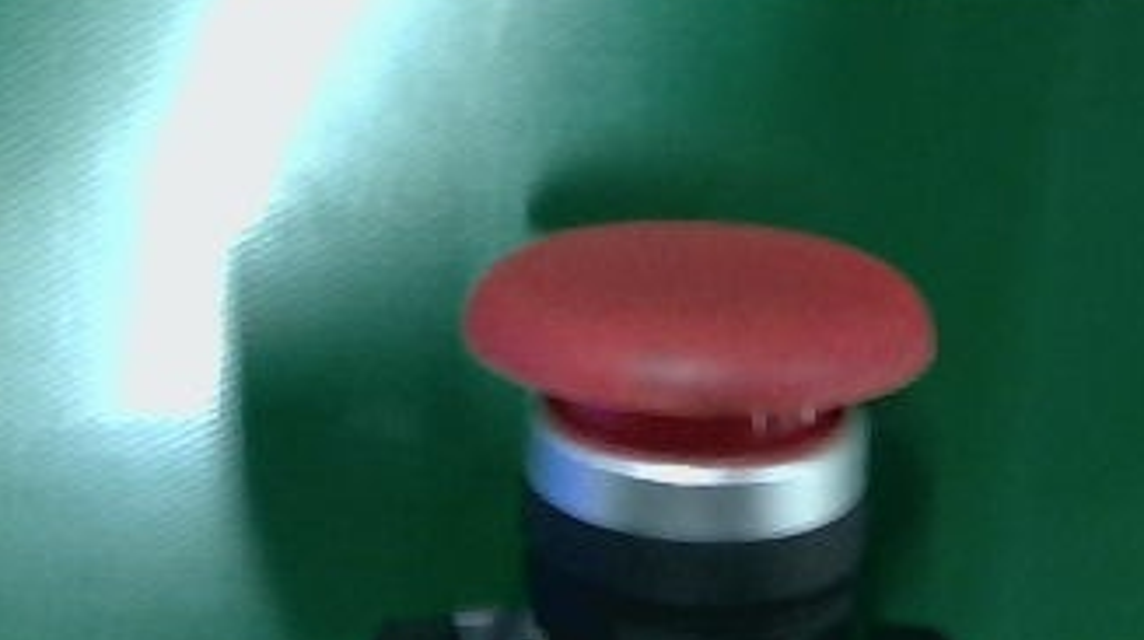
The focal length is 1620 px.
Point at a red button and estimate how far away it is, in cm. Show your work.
Location: (669, 337)
Endpoints: (467, 337), (932, 337)
Size in pixels = 932 - 467 = 465 px
Physical size ≈ 3.9 cm
Depth = focal length · physical size / size in pixels = 1620 · 3.9 / 465 = 13.6 cm
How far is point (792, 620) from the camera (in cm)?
13.0
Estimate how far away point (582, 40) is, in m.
0.158
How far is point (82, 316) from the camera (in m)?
0.163
